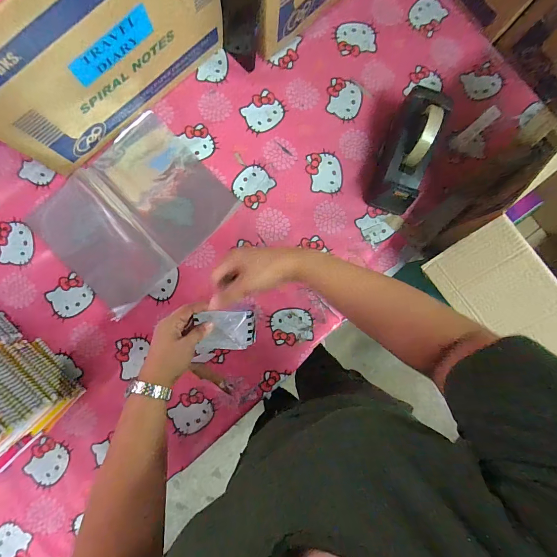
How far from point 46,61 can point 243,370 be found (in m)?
0.547

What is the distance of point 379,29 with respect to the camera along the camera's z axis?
644mm

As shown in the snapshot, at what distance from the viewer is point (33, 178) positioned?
60.1 cm

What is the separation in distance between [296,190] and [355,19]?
37.3 cm

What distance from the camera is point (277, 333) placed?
0.616 m

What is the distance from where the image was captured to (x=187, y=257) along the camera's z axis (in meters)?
0.610

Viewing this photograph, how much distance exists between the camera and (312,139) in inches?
24.87

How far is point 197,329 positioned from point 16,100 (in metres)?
0.384

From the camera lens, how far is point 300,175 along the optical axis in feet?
2.063

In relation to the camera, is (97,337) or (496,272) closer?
(496,272)

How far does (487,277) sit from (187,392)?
0.563m

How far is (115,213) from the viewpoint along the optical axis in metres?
0.593

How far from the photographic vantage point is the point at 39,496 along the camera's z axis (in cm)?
57.6

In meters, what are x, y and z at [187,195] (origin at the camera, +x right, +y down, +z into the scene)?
(-0.179, -0.164, 0.621)

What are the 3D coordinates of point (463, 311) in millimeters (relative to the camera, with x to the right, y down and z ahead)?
(312, 56, 532)

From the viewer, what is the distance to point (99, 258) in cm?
59.6

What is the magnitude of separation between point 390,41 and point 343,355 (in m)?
1.089

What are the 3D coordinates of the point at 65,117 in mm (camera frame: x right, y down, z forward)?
(-332, -250, 491)

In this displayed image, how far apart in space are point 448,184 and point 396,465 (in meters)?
0.597

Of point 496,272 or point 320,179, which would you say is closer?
point 496,272

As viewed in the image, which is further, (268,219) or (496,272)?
(268,219)
